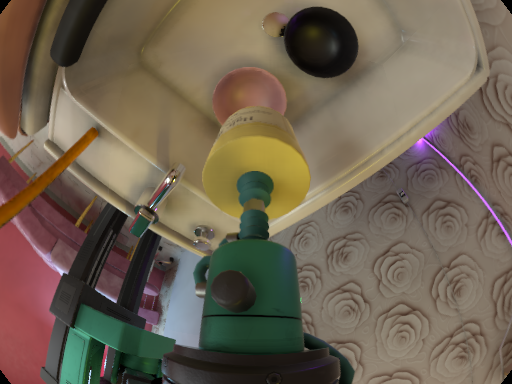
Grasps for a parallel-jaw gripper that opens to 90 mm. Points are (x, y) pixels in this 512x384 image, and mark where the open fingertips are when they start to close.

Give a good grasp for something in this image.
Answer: [[321, 56], [343, 82]]

